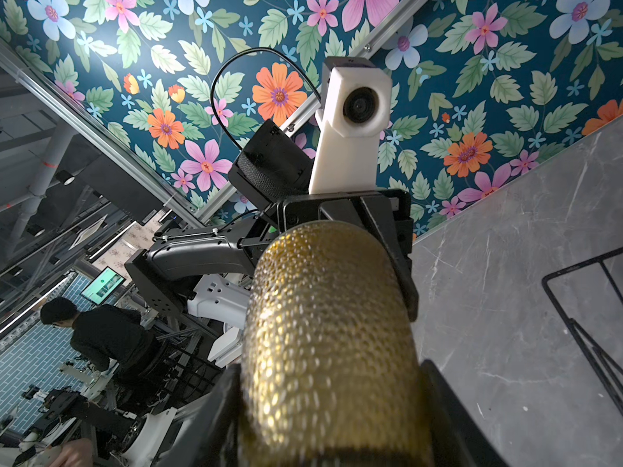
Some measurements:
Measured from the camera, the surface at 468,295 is 44 cm away.
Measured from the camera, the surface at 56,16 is 57 cm away.
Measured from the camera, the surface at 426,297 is 51 cm away.
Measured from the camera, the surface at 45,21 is 58 cm away.
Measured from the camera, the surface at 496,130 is 54 cm away.
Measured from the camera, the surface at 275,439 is 6 cm away.
